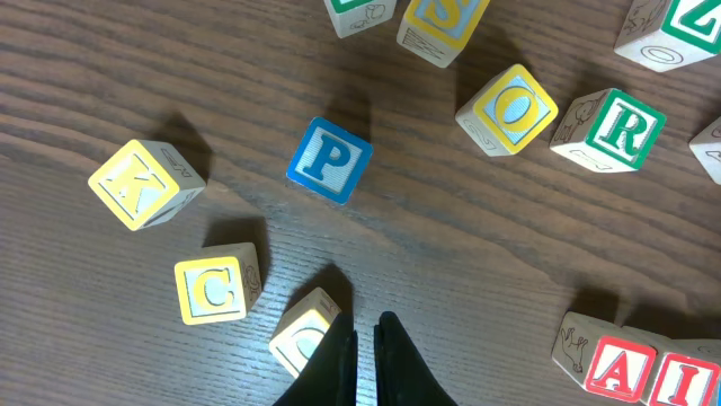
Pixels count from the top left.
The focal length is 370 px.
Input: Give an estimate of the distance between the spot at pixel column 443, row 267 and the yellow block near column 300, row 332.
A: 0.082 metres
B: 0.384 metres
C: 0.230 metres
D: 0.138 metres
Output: A
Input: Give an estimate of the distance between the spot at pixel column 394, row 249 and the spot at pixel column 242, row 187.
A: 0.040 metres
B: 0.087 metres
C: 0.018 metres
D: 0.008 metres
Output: B
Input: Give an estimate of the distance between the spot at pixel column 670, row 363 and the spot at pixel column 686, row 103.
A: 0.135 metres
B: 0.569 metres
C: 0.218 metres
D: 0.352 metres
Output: A
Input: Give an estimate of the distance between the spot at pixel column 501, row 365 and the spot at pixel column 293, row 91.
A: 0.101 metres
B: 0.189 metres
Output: B
